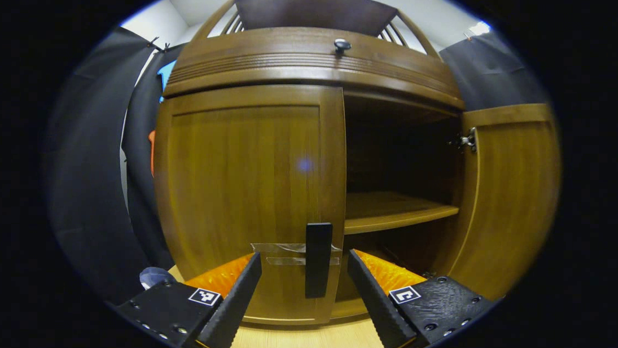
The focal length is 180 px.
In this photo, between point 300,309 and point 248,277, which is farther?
point 300,309

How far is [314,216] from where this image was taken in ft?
0.71

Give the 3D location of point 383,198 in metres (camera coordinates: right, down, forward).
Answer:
(0.181, 0.067, 0.397)

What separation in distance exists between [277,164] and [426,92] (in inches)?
11.00

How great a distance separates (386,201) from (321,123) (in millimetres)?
255

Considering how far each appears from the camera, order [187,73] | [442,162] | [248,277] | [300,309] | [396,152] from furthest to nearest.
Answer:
[396,152] → [442,162] → [300,309] → [187,73] → [248,277]

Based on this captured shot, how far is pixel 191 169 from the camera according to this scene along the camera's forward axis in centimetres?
19.5

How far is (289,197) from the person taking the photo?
8.43 inches

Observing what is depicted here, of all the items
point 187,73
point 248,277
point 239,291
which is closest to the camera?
point 239,291

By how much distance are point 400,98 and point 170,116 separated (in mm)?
351

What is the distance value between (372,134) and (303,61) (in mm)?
440

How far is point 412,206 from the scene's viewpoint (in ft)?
0.98

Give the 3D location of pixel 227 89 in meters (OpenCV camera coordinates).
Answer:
(-0.108, -0.130, 0.193)

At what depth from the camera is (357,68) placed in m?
0.21

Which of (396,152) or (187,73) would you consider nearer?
(187,73)

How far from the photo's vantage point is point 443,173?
12.22 inches

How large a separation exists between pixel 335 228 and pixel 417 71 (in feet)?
1.09

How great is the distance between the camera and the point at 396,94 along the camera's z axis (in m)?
0.23

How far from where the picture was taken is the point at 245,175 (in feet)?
0.68

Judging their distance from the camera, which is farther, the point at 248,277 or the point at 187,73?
the point at 187,73

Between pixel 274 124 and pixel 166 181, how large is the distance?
17.9 cm

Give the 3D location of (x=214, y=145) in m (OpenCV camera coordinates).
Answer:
(-0.119, -0.041, 0.197)

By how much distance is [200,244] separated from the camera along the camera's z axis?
20.4cm
